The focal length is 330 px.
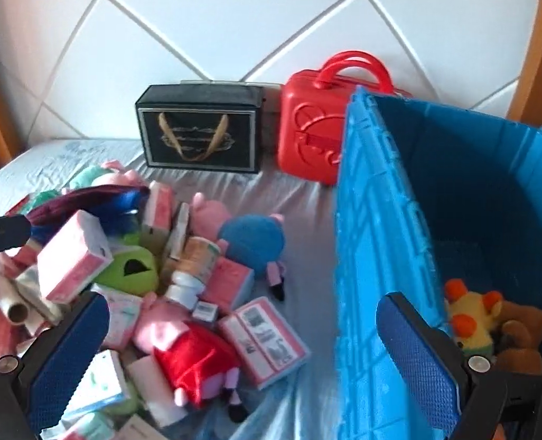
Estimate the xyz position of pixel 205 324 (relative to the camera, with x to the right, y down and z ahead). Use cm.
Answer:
(-9.3, 15.3, 44.7)

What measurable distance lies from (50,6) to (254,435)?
1.035 meters

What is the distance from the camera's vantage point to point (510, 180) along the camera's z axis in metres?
0.525

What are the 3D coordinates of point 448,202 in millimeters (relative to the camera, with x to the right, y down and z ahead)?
(349, -29, 570)

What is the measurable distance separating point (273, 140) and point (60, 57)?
64.6 centimetres

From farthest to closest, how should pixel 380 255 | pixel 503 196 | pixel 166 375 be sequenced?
pixel 503 196 → pixel 166 375 → pixel 380 255

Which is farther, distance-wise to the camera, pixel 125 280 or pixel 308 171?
pixel 308 171

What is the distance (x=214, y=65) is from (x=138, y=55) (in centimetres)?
20.0

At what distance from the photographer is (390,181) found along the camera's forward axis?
0.976 feet

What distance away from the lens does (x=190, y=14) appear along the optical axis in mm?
612

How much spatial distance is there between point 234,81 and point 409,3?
18.27 inches

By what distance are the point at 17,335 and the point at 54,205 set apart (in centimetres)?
24.6

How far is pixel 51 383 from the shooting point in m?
0.064

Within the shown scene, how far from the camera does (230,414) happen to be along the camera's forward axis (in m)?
0.398

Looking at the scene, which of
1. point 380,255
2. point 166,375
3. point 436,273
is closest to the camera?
point 436,273

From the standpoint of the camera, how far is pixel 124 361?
1.369ft

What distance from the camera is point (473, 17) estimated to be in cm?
54.3

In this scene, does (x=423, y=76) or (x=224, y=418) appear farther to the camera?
(x=423, y=76)

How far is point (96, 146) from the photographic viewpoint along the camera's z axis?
32.85 inches

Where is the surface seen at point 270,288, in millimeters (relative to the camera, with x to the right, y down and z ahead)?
(-1, 114, 535)

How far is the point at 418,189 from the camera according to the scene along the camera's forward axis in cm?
55.8

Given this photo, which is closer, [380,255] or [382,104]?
[380,255]

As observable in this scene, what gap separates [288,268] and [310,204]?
178 millimetres
